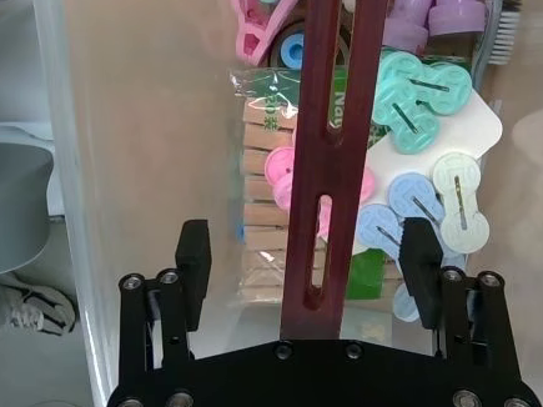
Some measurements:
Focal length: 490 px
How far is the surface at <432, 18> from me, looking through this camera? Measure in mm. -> Its depth is about 237 mm.
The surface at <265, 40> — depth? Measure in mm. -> Maybe 253 mm.
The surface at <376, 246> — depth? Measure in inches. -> 10.7 in.
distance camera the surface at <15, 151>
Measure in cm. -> The surface at <15, 151> sits about 43.6 cm away.
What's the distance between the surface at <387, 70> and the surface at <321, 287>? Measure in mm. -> 120 mm
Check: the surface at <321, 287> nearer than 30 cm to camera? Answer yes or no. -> yes
